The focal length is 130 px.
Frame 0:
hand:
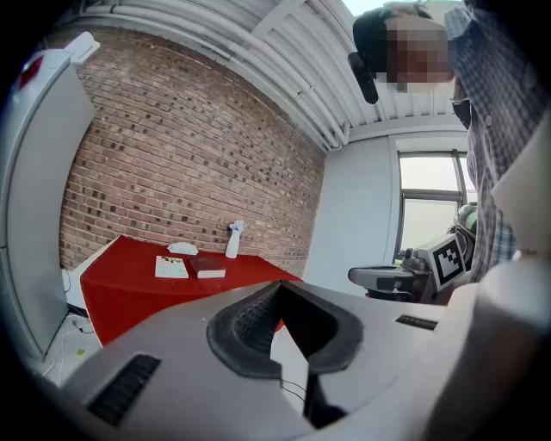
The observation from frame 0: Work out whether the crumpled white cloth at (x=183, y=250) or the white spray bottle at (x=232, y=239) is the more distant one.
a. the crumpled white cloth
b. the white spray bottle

b

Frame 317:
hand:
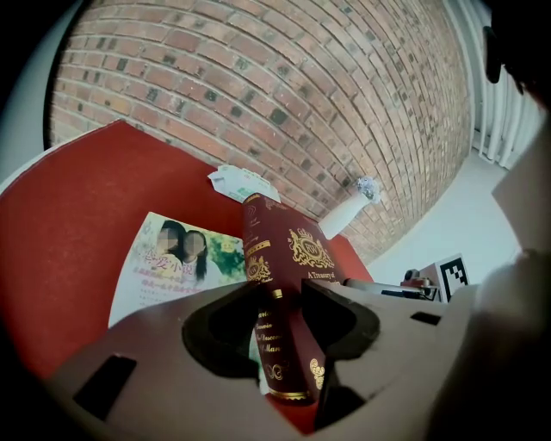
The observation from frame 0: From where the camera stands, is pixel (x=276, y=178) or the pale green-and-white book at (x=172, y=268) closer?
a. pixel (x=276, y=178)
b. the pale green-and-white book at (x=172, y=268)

b

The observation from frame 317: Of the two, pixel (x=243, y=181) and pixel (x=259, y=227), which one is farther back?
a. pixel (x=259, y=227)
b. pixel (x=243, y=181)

b

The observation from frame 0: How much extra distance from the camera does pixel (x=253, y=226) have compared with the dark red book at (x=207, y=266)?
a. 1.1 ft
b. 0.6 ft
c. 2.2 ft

c

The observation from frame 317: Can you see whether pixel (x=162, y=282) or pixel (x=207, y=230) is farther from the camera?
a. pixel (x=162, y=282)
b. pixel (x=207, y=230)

b

